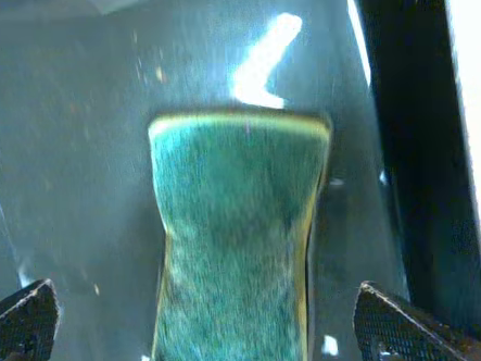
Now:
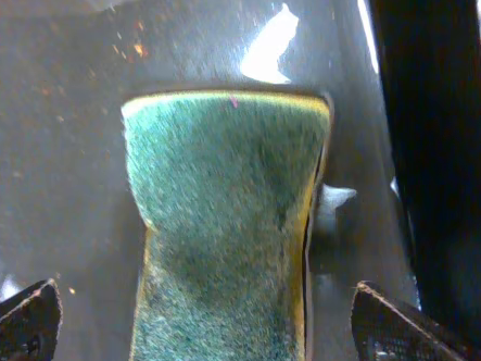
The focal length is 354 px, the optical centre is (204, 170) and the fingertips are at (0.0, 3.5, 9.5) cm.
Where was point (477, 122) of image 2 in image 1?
[453, 139]
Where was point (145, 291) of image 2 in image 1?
[167, 291]
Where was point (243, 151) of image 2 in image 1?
[255, 171]
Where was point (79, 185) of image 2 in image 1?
[104, 194]
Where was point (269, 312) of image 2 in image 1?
[276, 309]
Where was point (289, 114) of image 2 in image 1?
[294, 139]
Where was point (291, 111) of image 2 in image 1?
[296, 136]
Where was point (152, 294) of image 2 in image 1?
[173, 293]
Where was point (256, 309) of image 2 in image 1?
[265, 306]
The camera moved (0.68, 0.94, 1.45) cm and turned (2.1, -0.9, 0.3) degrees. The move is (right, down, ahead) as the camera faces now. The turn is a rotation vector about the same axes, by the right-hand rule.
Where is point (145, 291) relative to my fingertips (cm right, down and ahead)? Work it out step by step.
In image 1: (167, 291)
Lens distortion: small
With the camera's turn undone = (167, 291) rotated by (-2.1, 0.9, -0.3) degrees = (173, 306)
Disparity in x = 173 − 145 = 28 px
Pixels from centre = 173 − 204 = -31 px
Depth = (focal length × move right − pixels from centre × move ahead) ÷ disparity = (354 × 0.68 − (-31) × 1.45) ÷ 28 = (240.72 − (-44.95)) ÷ 28 = 285.67 ÷ 28 = 10.2 cm
Right of the camera = (x − centre x) × depth ÷ focal length = (145 − 204) × 10.2 ÷ 354 = -1.7 cm
Down from the camera = (y − centre y) × depth ÷ focal length = (291 − 170) × 10.2 ÷ 354 = 3.5 cm
Offset = (right, down, depth) − fingertips = (-1.7, 3.5, 10.2) − (0.0, 3.5, 9.5) = (-1.7, 0.0, 0.7) cm
If I closed now, would that point be between the fingertips? maybe
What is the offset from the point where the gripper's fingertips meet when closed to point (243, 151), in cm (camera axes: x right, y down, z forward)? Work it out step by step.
In image 1: (255, 171)
Lens distortion: small
With the camera's turn undone = (255, 171) rotated by (-2.1, 0.9, -0.3) degrees = (261, 184)
Disparity in y = 184 − 151 = 33 px
Pixels from centre = 184 − 170 = 14 px
Depth = (focal length × move down − pixels from centre × move ahead) ÷ disparity = (354 × 0.94 − 14 × 1.45) ÷ 33 = (332.76 − 20.3) ÷ 33 = 312.46 ÷ 33 = 9.5 cm
Right of the camera = (x − centre x) × depth ÷ focal length = (243 − 204) × 9.5 ÷ 354 = 1.0 cm
Down from the camera = (y − centre y) × depth ÷ focal length = (151 − 170) × 9.5 ÷ 354 = -0.5 cm
Offset = (right, down, depth) − fingertips = (1.0, -0.5, 9.5) − (0.0, 3.5, 9.5) = (1.0, -4.0, 0.0) cm
If I closed now, would that point be between the fingertips? no
